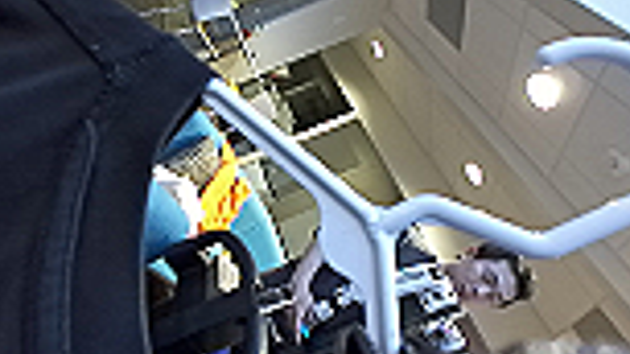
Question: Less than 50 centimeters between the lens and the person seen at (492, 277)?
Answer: Nope

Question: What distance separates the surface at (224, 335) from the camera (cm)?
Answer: 67.6 centimeters

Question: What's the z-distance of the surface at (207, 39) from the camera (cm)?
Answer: 307.3 centimeters

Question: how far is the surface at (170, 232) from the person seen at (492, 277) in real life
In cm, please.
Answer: 92.5 centimeters

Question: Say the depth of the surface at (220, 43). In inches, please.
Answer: 125.2 inches

